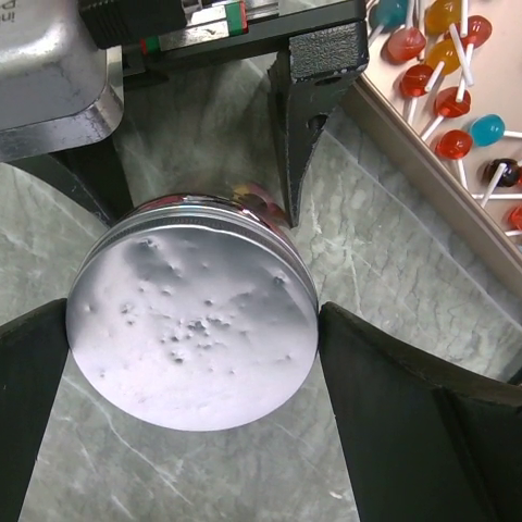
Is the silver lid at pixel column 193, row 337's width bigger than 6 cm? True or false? true
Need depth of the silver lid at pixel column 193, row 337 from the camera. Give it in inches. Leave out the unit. 5.4
